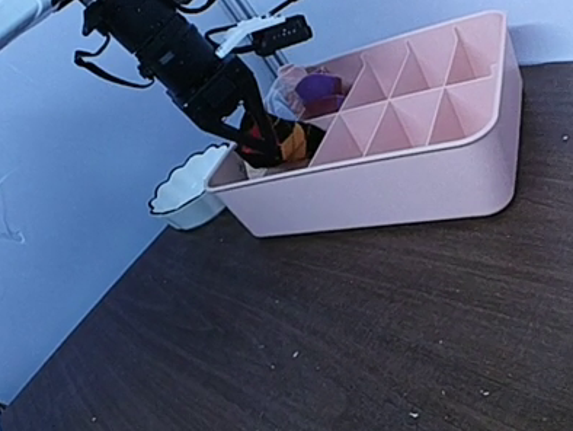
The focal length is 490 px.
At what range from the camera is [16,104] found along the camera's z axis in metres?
0.600

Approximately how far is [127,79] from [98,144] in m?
0.110

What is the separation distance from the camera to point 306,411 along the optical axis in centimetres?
33.6

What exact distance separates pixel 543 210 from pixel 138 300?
45.9 cm

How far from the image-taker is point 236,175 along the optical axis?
0.540 metres

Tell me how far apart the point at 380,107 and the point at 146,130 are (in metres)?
0.402

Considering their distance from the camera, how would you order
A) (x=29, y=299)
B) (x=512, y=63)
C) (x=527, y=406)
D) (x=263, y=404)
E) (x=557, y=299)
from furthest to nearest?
1. (x=29, y=299)
2. (x=512, y=63)
3. (x=263, y=404)
4. (x=557, y=299)
5. (x=527, y=406)

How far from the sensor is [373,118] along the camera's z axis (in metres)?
0.489

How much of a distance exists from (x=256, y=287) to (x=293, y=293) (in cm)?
4.9

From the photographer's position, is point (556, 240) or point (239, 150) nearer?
point (556, 240)

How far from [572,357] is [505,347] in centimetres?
4.6

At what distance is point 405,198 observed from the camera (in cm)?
40.1

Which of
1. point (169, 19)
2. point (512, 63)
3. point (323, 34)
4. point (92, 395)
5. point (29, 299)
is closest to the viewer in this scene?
point (169, 19)

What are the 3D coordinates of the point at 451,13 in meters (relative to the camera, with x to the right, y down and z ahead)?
(0.207, -0.249, 0.557)

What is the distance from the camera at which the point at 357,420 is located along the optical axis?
12.16 inches

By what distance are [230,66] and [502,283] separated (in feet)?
0.901

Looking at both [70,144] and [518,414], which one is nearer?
[518,414]

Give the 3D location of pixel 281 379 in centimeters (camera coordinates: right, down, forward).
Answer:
(-0.3, 12.8, 37.2)

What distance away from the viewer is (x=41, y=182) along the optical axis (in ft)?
2.086

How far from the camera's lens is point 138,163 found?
73.1 centimetres

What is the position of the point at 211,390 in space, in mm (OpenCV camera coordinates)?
(-63, 150, 401)

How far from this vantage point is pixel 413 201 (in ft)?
1.307

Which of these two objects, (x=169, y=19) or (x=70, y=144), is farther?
(x=70, y=144)
